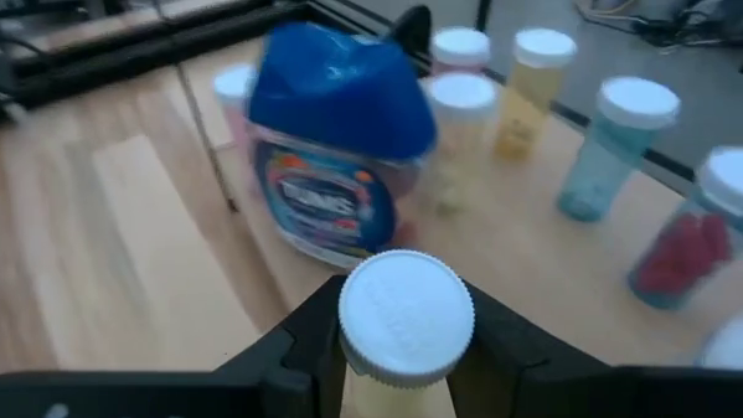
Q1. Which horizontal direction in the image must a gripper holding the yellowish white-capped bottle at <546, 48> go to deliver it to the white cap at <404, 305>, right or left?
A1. Left

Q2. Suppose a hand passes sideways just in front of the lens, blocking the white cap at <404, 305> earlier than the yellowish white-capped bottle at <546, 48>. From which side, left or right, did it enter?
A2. Left

